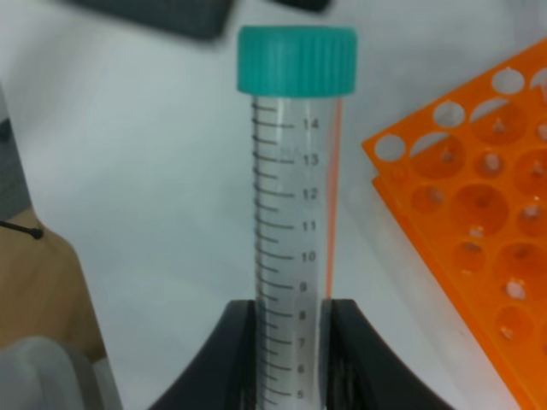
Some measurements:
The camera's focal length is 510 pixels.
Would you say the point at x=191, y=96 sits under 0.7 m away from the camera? Yes.
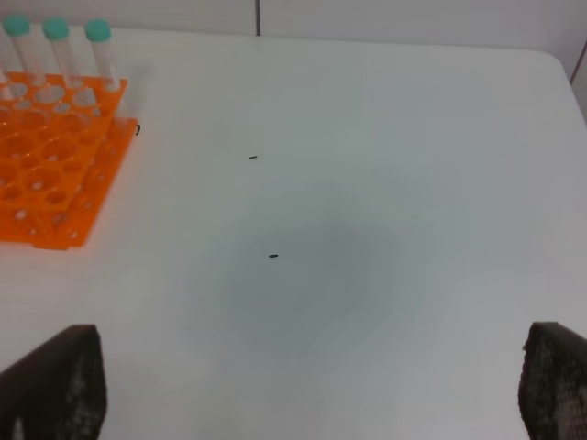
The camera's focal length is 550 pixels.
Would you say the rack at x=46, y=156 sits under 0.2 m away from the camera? No.
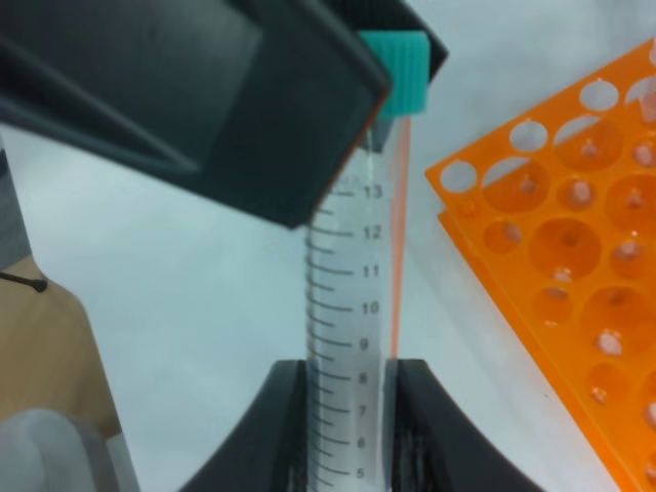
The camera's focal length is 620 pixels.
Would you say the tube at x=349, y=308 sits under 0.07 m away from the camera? No.
